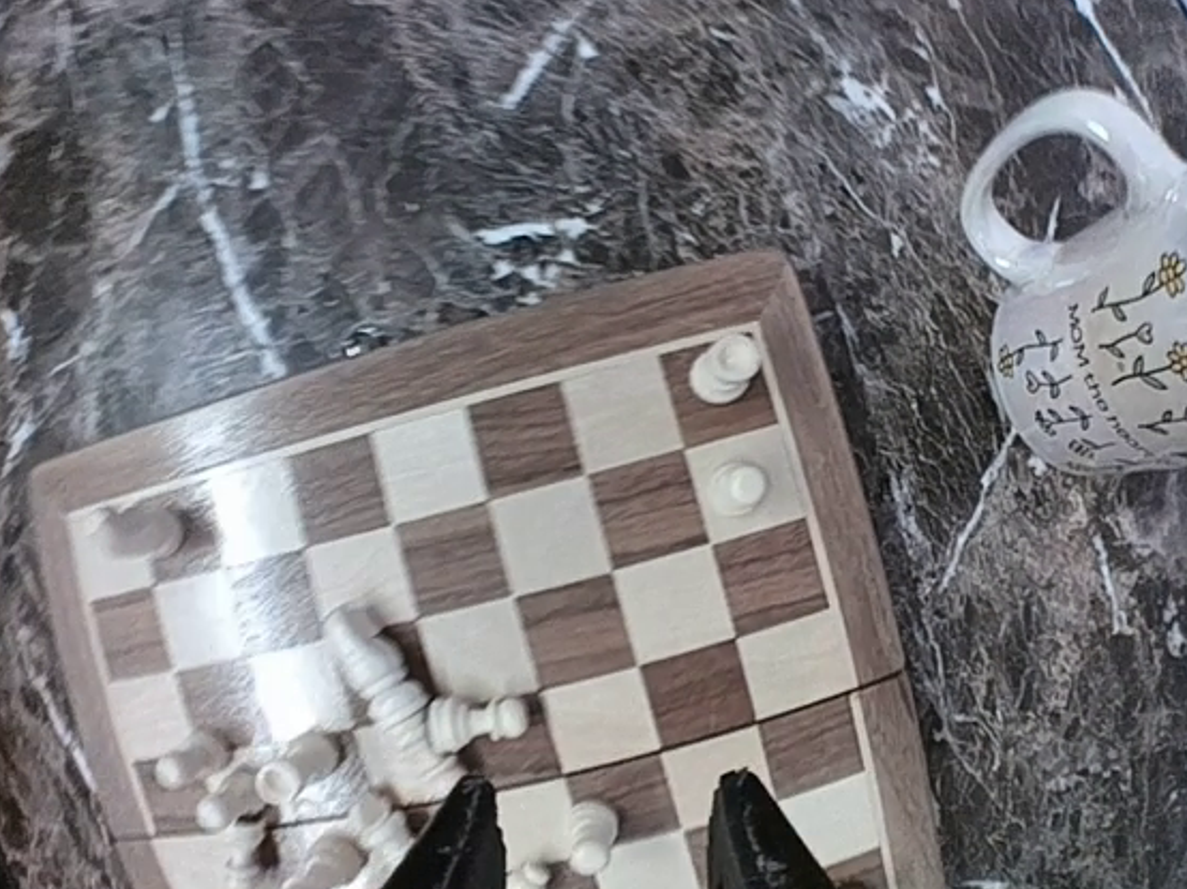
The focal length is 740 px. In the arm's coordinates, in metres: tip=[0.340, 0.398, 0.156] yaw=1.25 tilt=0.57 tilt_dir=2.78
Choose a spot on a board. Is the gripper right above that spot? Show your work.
Board: at (487, 485)
Spot straight below the gripper: (597, 659)
Offset right in the picture ≈ -0.033 m
Offset up in the picture ≈ 0.052 m
Picture right, in the arm's axes = (cos(yaw), sin(yaw)) = (cos(1.25), sin(1.25)) = (0.315, 0.949)
Picture up, in the arm's axes = (-sin(yaw), cos(yaw)) = (-0.949, 0.315)
Move = offset right × picture right + offset up × picture up = -0.033 × (0.315, 0.949) + 0.052 × (-0.949, 0.315) = (-0.060, -0.015) m
Goal = tip + move = (0.340, 0.398) + (-0.060, -0.015) = (0.280, 0.383) m
Length of the move = √((-0.060)² + (-0.015)²) = 0.062 m
Lined up (within 0.02 m)? 0.062 ≥ 0.02, so no
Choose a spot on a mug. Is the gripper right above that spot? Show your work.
Mug: at (1117, 373)
Spot straight below the gripper: (597, 659)
Offset right in the picture ≈ 0.147 m
Offset up in the picture ≈ 0.078 m
Picture right, in the arm's axes = (cos(yaw), sin(yaw)) = (cos(1.25), sin(1.25)) = (0.315, 0.949)
Picture up, in the arm's axes = (-sin(yaw), cos(yaw)) = (-0.949, 0.315)
Move = offset right × picture right + offset up × picture up = 0.147 × (0.315, 0.949) + 0.078 × (-0.949, 0.315) = (-0.028, 0.164) m
Goal = tip + move = (0.340, 0.398) + (-0.028, 0.164) = (0.312, 0.562) m
Length of the move = √((-0.028)² + 0.164²) = 0.166 m
Lined up (within 0.02 m)? 0.166 ≥ 0.02, so no
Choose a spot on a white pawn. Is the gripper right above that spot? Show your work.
White pawn: at (725, 369)
Spot straight below the gripper: (597, 659)
Offset right in the picture ≈ 0.035 m
Offset up in the picture ≈ 0.082 m
Picture right, in the arm's axes = (cos(yaw), sin(yaw)) = (cos(1.25), sin(1.25)) = (0.315, 0.949)
Picture up, in the arm's axes = (-sin(yaw), cos(yaw)) = (-0.949, 0.315)
Move = offset right × picture right + offset up × picture up = 0.035 × (0.315, 0.949) + 0.082 × (-0.949, 0.315) = (-0.067, 0.059) m
Goal = tip + move = (0.340, 0.398) + (-0.067, 0.059) = (0.273, 0.457) m
Length of the move = √((-0.067)² + 0.059²) = 0.089 m
Lined up (within 0.02 m)? 0.089 ≥ 0.02, so no
